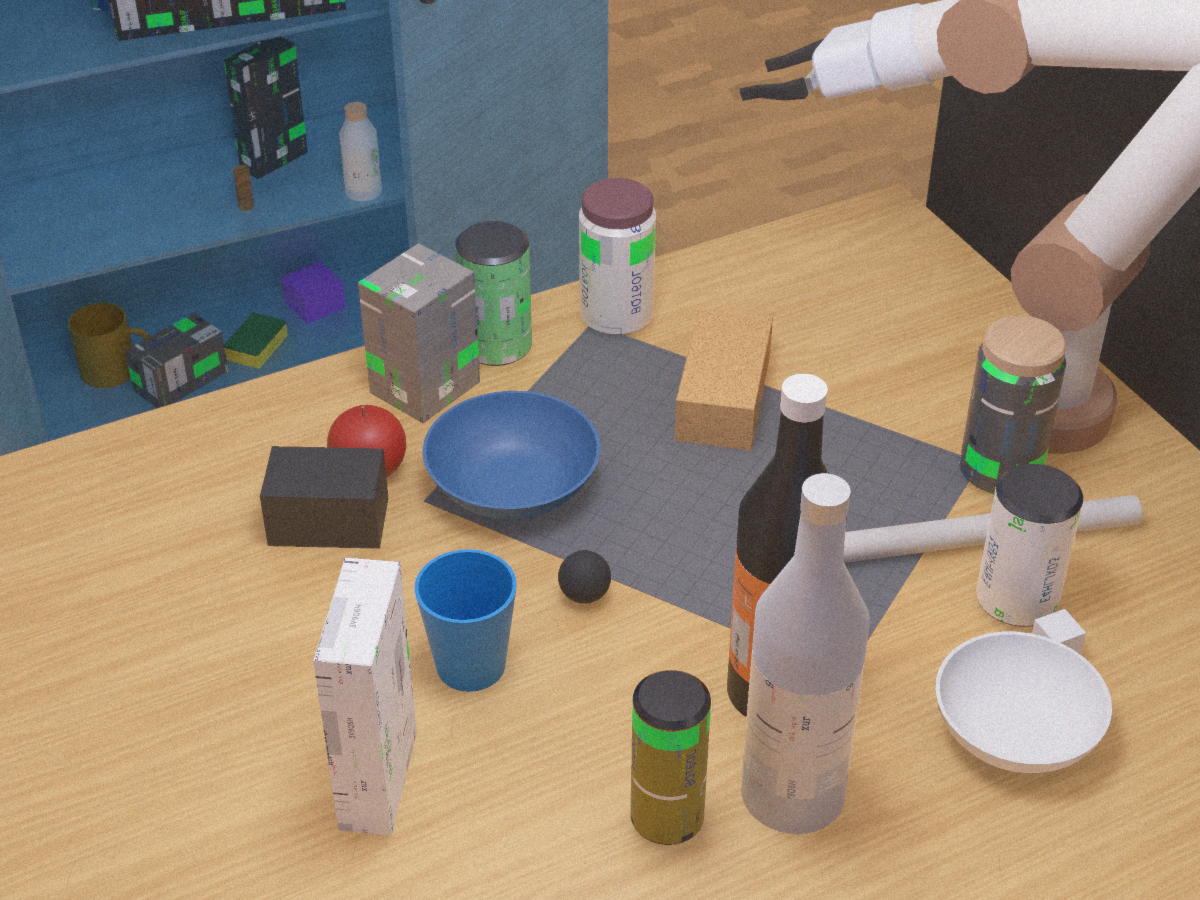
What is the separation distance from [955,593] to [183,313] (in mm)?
1732

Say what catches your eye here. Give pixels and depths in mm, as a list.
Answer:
- bowl (1022, 701): 1438 mm
- can (1028, 543): 1437 mm

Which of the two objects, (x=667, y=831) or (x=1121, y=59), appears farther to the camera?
(x=1121, y=59)

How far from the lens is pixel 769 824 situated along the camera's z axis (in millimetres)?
1353

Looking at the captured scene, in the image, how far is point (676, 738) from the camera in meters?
1.26

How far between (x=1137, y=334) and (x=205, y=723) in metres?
0.93

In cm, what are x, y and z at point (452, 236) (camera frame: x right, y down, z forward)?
(-19.5, -28.3, 250.1)

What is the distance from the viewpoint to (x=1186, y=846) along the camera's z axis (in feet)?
4.41

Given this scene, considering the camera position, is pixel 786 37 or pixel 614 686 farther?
pixel 786 37

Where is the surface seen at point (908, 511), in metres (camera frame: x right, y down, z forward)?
(0.261, 0.052, 1.600)

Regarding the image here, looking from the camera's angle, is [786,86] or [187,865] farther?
[786,86]

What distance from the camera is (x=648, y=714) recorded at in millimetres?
1261

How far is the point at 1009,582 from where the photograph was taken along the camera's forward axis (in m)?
1.47

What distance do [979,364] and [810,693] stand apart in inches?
16.39

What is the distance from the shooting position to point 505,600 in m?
1.44

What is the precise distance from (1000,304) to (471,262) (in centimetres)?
52.1

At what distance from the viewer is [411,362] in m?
1.64

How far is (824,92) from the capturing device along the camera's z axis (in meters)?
1.63
